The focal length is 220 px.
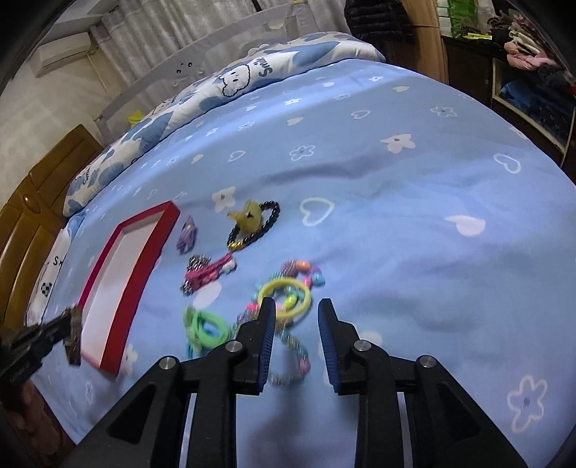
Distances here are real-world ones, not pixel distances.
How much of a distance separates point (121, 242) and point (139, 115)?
1.561 m

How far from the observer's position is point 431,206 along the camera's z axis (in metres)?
0.170

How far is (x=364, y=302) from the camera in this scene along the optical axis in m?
0.143

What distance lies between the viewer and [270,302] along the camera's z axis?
116 mm

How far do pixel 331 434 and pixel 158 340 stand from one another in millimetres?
193

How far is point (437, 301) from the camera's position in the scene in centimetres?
12.2

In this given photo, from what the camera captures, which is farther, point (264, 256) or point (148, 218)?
point (148, 218)

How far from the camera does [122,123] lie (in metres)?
1.231

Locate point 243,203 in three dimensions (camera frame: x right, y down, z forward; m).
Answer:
(-0.064, -0.058, 0.284)

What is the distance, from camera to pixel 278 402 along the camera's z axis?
0.122 m

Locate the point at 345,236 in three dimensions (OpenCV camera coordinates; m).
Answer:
(0.046, -0.009, 0.189)

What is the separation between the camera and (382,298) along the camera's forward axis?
0.455 ft

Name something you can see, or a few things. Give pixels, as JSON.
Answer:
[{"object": "beaded bracelets", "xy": [288, 284]}]

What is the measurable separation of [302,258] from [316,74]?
81.9 cm

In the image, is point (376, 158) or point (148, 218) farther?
point (148, 218)

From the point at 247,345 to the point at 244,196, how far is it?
0.241 metres

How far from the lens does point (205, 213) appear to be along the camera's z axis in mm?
308

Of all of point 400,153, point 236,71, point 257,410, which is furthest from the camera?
point 236,71
